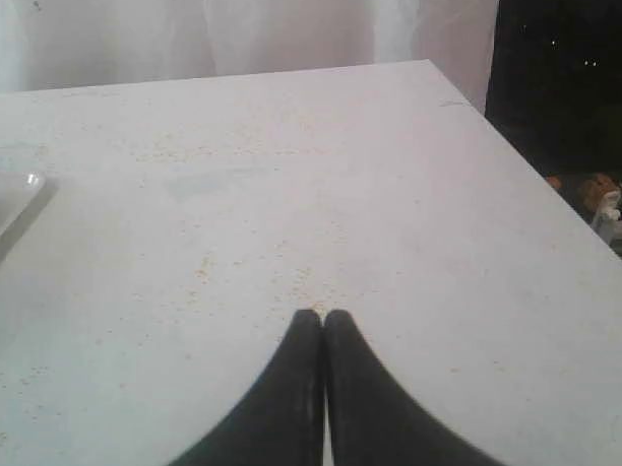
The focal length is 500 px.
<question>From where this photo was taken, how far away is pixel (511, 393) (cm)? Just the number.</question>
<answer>28.0</answer>
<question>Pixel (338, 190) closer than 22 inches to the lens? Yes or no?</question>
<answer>yes</answer>
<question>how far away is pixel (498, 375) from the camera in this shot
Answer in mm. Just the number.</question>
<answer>290</answer>
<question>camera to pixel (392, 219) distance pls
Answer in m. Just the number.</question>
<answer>0.409</answer>
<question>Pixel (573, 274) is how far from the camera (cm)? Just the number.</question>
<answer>35.1</answer>
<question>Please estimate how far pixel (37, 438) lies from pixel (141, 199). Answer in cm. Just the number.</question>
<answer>22.3</answer>
